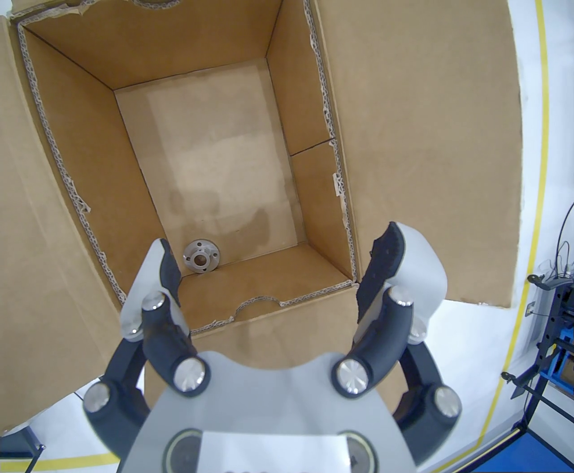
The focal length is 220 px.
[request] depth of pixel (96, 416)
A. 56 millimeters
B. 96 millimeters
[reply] A.
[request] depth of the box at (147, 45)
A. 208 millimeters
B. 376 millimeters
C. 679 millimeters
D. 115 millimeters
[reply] A.
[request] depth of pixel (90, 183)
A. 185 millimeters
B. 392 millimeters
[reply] A.
